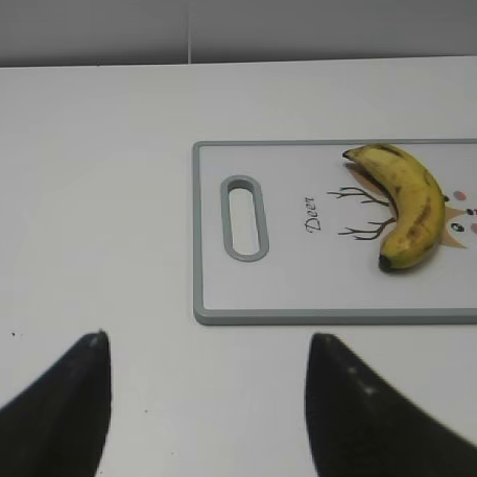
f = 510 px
If I wanted my jaws lined up with the banana, how far would I slide sideways?
[A] right: 7 inches
[B] left: 7 inches
Answer:
A
What's the along-axis gap between the gripper tips and the banana?
[A] 18 inches
[B] 13 inches
Answer:
B
